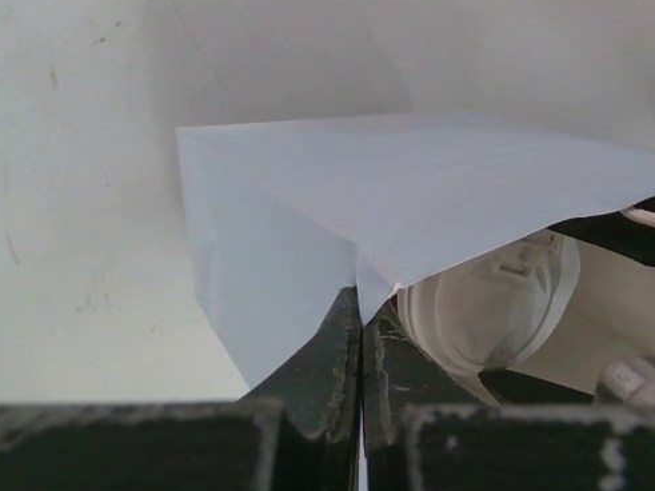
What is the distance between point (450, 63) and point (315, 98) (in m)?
0.12

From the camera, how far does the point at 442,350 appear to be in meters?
0.24

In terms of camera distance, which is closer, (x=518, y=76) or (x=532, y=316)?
(x=532, y=316)

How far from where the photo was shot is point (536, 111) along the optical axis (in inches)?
18.79

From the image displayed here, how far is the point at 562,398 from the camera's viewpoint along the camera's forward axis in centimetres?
23.8

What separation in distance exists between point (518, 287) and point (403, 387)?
6.90 inches

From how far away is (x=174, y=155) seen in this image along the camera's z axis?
467mm

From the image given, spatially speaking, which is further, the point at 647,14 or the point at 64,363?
the point at 647,14

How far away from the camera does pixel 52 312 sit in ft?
1.48

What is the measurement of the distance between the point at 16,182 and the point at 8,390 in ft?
0.52

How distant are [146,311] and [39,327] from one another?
79mm

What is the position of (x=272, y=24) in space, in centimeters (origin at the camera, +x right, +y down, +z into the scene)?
(-4.5, -18.6, 48.3)

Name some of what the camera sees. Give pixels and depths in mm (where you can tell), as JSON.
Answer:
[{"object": "lid", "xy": [487, 302], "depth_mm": 243}, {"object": "white paper bag", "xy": [402, 190]}]

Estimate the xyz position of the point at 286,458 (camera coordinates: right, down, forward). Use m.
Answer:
(-0.003, 0.014, 0.039)

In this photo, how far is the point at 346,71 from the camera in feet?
1.57

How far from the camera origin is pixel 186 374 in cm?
44.6

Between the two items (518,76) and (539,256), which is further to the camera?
(518,76)

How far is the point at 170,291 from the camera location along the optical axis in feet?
1.49
